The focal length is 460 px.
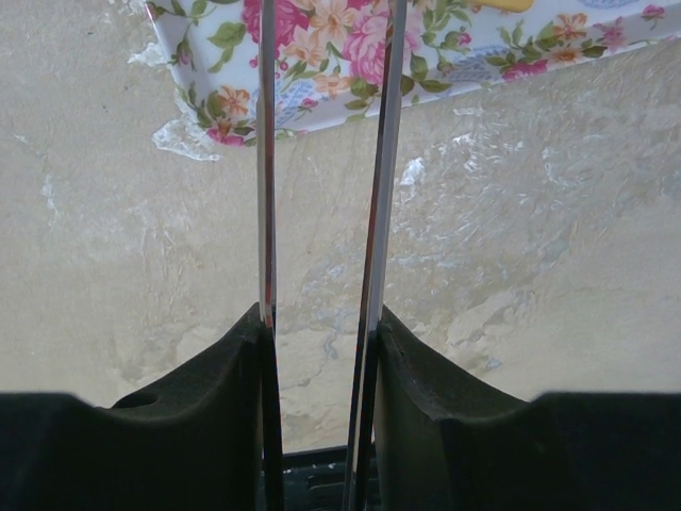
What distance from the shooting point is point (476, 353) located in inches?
11.96

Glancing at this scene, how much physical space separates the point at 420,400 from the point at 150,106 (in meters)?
0.197

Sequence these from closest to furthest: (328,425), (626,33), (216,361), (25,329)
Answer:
(216,361) → (626,33) → (25,329) → (328,425)

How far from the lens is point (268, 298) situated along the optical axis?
25.7 cm

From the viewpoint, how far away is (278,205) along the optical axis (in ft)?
0.798

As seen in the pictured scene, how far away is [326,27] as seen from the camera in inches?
7.82

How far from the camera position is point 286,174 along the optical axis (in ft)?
0.769

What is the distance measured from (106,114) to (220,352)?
6.61 inches

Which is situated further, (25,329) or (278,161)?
(25,329)

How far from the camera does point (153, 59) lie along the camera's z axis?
204 mm

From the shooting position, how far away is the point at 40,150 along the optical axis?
221 millimetres

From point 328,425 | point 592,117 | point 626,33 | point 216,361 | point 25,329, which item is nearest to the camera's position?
point 216,361

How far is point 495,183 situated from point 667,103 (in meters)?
0.086

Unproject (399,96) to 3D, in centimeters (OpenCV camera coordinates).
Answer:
(2.6, -7.0, 20.7)

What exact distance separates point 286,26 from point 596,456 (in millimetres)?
204

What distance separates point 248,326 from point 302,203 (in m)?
0.134

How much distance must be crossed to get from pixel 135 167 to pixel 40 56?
0.199 ft

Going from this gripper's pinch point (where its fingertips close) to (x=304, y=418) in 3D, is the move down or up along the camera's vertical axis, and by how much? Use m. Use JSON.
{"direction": "down", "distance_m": 0.099}

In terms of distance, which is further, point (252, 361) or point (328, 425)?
point (328, 425)

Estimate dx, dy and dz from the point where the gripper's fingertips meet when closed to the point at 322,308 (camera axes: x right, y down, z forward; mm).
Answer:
(-4, 14, 129)

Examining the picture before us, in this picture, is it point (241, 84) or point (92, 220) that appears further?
point (92, 220)

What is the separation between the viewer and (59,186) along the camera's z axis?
0.231 m

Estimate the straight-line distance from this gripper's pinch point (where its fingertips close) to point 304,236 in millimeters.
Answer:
109

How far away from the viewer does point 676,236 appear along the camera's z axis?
265 mm

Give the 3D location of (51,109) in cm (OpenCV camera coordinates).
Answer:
(-13.6, -6.9, 21.2)

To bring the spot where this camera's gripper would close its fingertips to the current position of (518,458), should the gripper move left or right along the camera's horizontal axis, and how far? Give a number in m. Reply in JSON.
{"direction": "right", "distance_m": 0.024}

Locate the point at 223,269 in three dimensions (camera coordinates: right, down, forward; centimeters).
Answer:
(-6.7, 0.8, 26.2)
